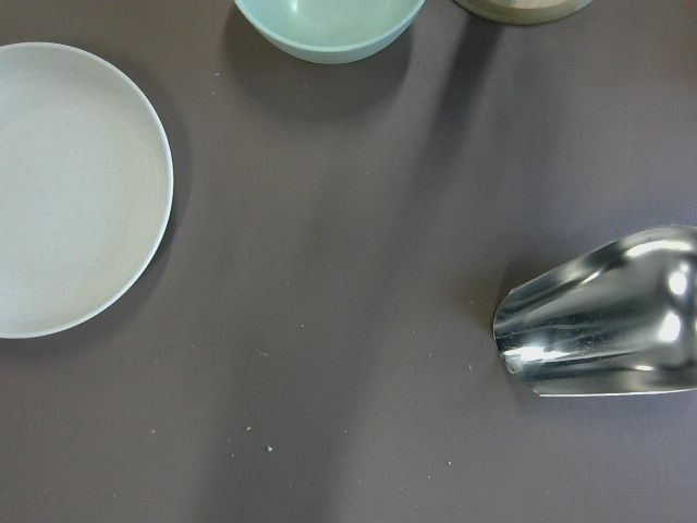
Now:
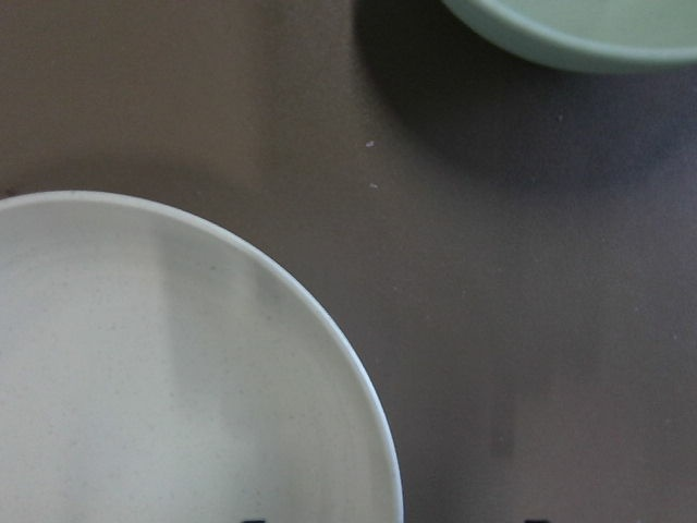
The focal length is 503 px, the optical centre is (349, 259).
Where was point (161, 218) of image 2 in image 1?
[106, 71]
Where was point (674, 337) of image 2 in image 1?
[326, 195]
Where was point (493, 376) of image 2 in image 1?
[239, 193]
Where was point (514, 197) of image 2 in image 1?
[273, 114]
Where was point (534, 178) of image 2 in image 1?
[284, 107]
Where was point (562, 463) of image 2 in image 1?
[259, 242]
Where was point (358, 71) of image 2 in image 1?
[221, 39]
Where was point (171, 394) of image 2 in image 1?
[83, 161]
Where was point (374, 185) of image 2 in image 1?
[211, 91]
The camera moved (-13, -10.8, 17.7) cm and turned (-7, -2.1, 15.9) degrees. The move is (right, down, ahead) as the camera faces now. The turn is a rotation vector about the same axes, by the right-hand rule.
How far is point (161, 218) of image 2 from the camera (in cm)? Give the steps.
In image 1: (106, 71)
Lens distortion: small
Corrected for the turn = (106, 71) rotated by (7, 2.1, -15.9) degrees = (66, 78)
Shift in y = 78 - 218 = -140 px
Pixels from centre = 78 - 259 = -181 px
Depth = (focal length * move down - pixels from centre * move ahead) / shift = (503 * (-10.8) - (-181) * 17.7) / (-140) = (-5432.4 - (-3203.7)) / (-140) = -2228.7 / (-140) = 15.9 cm
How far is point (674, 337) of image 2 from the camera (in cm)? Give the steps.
In image 1: (326, 195)
Lens distortion: small
Corrected for the turn = (326, 195) rotated by (7, 2.1, -15.9) degrees = (318, 139)
Shift in x = 318 - 674 = -356 px
Pixels from centre = 318 - 349 = -31 px
Depth = (focal length * move right - pixels from centre * move ahead) / shift = (503 * (-13) - (-31) * 17.7) / (-356) = (-6539 - (-548.7)) / (-356) = -5990.3 / (-356) = 16.8 cm
